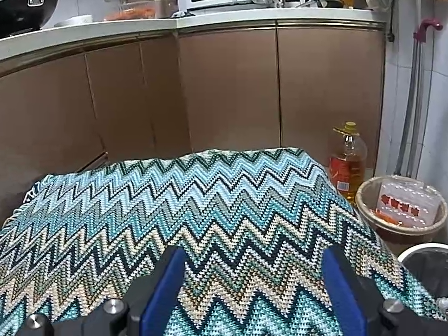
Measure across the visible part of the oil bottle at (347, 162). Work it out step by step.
True span ≈ 14.9 cm
Edge pixels: (329, 160), (365, 164)
Span in pixels = √((365 - 329)² + (164 - 160)²) = 36 px
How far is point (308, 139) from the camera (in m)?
1.264
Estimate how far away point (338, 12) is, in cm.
96.3
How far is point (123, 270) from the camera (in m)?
0.305
